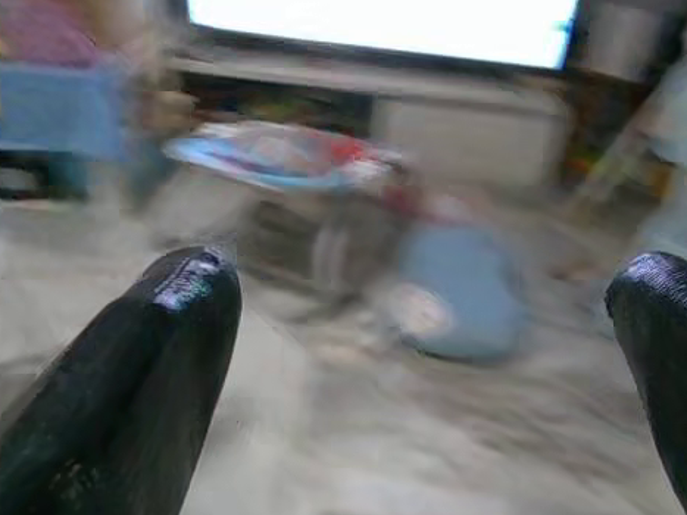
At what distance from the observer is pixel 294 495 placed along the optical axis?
995 mm

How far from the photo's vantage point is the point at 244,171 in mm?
1162

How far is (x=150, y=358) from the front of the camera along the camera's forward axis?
0.230ft

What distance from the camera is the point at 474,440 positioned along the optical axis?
3.574 feet

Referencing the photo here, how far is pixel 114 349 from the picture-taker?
0.065m

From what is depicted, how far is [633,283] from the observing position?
0.309ft
